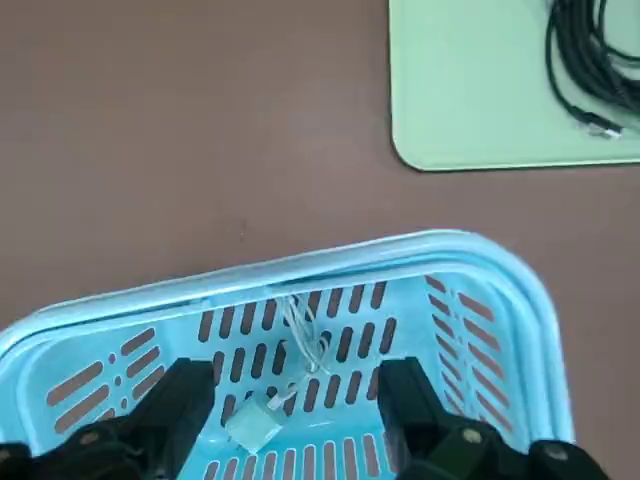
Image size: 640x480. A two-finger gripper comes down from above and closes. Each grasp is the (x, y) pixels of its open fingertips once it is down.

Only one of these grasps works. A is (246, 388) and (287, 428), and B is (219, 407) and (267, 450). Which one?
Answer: A

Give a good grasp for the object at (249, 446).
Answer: [[244, 386], [290, 430]]

